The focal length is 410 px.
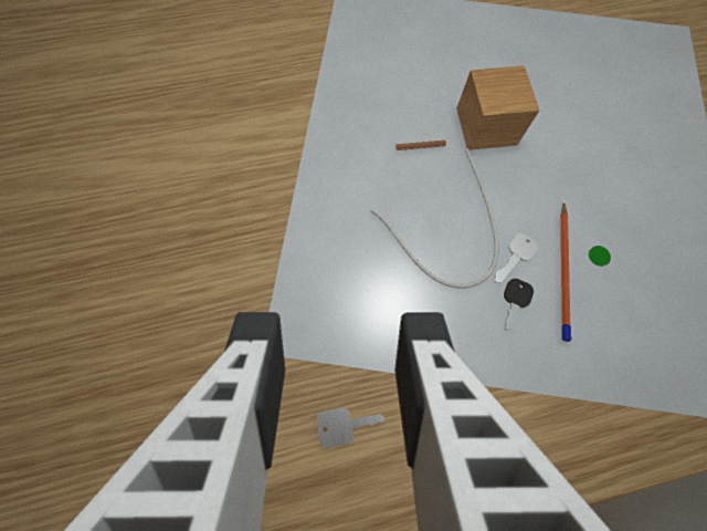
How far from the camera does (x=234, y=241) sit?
1.236 feet

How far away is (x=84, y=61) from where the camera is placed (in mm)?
443

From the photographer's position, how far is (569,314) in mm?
353

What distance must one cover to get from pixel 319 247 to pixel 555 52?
348 mm

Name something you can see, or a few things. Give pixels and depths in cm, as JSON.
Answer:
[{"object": "pencil", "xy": [565, 276], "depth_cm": 36.5}, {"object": "cube", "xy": [496, 107], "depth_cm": 36.9}, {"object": "coin", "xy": [599, 256], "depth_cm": 37.7}, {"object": "key", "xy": [340, 426], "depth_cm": 32.3}]

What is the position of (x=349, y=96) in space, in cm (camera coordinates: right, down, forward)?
(-0.4, -17.7, 43.5)

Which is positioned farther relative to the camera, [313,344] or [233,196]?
[233,196]

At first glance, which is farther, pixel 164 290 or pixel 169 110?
pixel 169 110

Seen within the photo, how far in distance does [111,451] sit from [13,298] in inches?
6.33

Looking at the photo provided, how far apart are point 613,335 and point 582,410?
0.235 feet

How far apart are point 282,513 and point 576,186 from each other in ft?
1.270

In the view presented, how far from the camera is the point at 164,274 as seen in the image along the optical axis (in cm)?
36.5

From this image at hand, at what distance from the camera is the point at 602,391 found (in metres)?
0.339

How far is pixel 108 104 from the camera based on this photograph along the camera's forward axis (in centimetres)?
42.5

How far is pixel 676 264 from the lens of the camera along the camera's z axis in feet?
1.240

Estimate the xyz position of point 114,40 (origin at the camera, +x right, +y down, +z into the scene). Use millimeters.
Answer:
(-263, -247, 454)

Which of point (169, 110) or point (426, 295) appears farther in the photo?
point (169, 110)

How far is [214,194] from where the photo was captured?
0.393 meters
